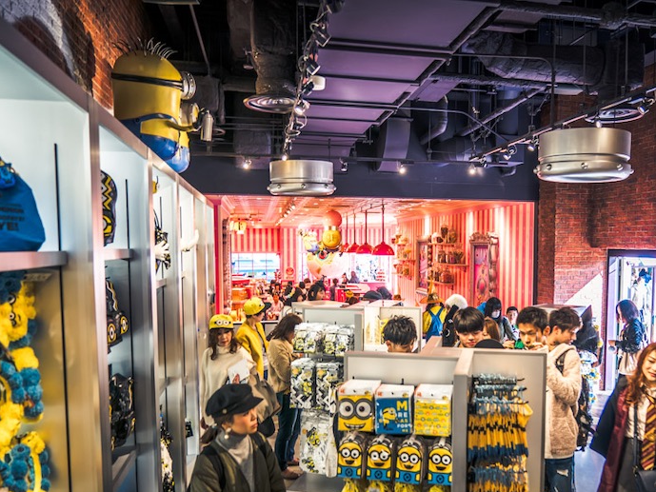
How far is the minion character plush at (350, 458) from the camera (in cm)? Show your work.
Edges: (353, 431), (349, 478)
Actual size ≈ 24.8 cm
Size in the image = √((353 - 349)² + (478 - 431)²) = 47 px
Focal length ≈ 580 px
Depth = focal length × actual size / size in the image = 580 × 24.8 / 47 = 306.0 cm
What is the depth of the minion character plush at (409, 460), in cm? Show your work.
Edges: (411, 435), (408, 484)
Actual size ≈ 24.9 cm
Size in the image = √((411 - 408)² + (484 - 435)²) = 49 px
Depth = focal length × actual size / size in the image = 580 × 24.9 / 49 = 294.7 cm
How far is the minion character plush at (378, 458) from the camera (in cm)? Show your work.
Edges: (382, 434), (378, 481)
Actual size ≈ 24.1 cm
Size in the image = √((382 - 378)² + (481 - 434)²) = 47 px
Depth = focal length × actual size / size in the image = 580 × 24.1 / 47 = 297.4 cm
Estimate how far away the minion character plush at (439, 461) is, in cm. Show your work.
Edges: (440, 438), (439, 485)
Actual size ≈ 24.0 cm
Size in the image = √((440 - 439)² + (485 - 438)²) = 47 px
Depth = focal length × actual size / size in the image = 580 × 24.0 / 47 = 296.2 cm
